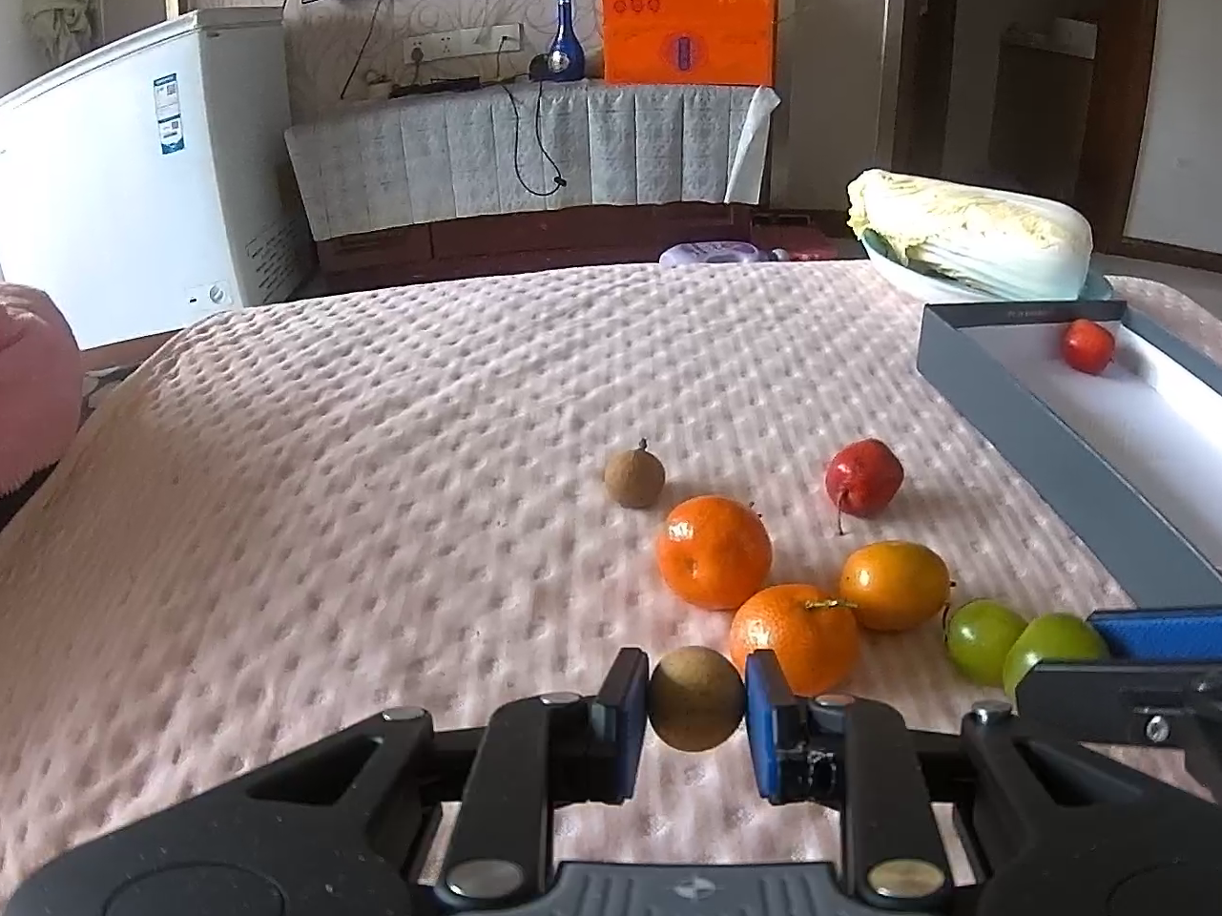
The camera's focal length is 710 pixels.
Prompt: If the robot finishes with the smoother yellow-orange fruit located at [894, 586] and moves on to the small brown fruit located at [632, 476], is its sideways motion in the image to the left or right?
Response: Left.

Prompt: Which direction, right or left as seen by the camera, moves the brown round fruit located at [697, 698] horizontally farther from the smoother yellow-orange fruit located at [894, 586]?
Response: Left.

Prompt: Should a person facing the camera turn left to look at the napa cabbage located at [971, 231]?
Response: Yes.

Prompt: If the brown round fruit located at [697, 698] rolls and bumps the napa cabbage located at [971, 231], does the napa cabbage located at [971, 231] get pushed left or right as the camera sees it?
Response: Right.

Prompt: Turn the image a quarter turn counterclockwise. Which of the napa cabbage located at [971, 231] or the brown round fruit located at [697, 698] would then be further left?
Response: The napa cabbage.

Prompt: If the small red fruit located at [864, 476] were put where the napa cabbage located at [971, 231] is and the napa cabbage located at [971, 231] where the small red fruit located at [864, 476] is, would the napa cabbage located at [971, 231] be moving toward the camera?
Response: Yes.

